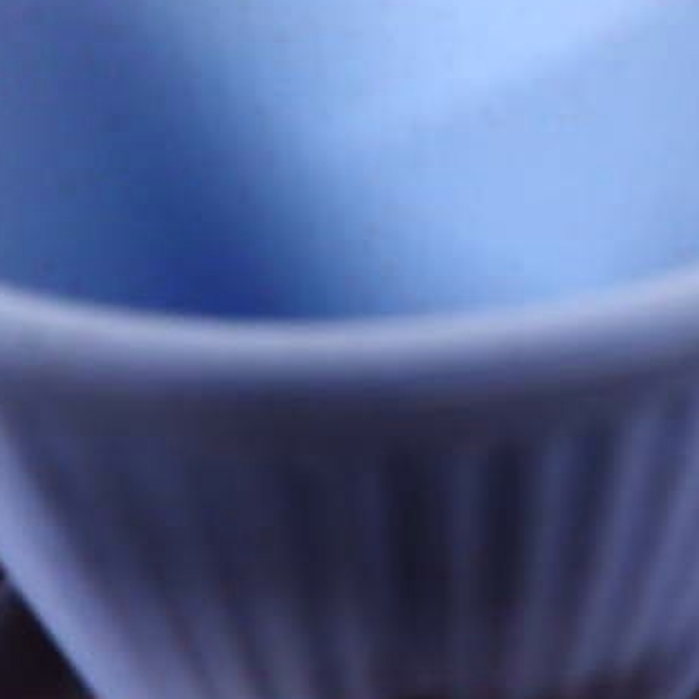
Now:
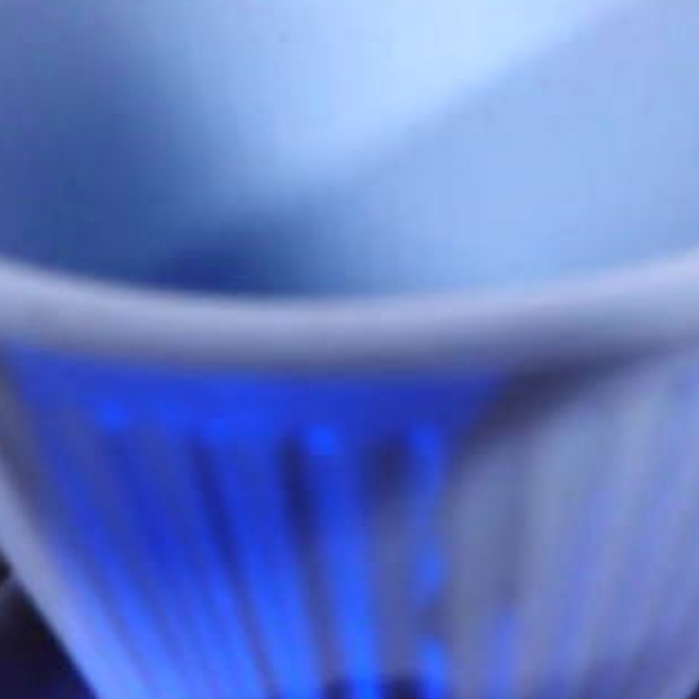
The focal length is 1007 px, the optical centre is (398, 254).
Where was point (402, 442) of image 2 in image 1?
moved
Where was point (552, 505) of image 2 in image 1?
moved
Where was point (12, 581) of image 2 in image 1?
on the gripper
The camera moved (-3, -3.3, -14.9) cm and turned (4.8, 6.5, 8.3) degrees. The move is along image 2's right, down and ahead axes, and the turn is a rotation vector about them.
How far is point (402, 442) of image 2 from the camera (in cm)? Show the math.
Match in image 1: it moved, so can't triangulate
Depth by eye ≈ 4.9 cm
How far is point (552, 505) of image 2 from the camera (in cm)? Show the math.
Match in image 1: it moved, so can't triangulate
Depth by eye ≈ 5.3 cm
